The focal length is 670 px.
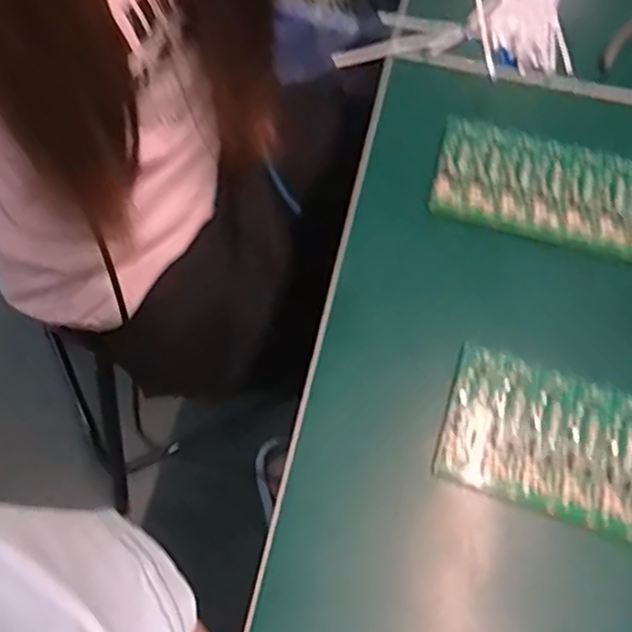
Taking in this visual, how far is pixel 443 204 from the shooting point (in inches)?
17.62

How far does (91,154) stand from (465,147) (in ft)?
0.879

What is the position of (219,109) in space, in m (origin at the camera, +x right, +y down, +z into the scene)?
(-0.079, -0.167, 0.542)

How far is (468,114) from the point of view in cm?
49.0

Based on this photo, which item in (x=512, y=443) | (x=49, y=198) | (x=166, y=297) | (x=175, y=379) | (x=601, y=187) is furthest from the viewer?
(x=175, y=379)

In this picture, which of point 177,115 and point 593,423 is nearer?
point 593,423

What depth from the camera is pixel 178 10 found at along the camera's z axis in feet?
1.556

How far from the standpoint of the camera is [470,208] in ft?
1.467

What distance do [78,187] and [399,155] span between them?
0.241 metres

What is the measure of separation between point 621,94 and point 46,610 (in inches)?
20.21

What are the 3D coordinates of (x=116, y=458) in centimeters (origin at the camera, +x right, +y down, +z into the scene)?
(-28.2, 20.2, 93.0)

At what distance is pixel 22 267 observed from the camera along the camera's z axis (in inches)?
22.21

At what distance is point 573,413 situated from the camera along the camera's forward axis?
387 mm

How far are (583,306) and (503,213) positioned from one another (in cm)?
9.3

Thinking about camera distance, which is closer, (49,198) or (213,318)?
(49,198)

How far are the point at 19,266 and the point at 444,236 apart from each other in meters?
0.354

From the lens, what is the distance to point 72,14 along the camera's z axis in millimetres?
394

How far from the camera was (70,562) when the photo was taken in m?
0.267

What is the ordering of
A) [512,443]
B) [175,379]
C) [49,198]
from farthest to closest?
[175,379]
[49,198]
[512,443]

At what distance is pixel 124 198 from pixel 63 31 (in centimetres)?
14.8

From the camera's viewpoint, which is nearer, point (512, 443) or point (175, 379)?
point (512, 443)

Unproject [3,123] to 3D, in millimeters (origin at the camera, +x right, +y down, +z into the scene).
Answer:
(-209, -129, 444)

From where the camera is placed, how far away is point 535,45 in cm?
53.2
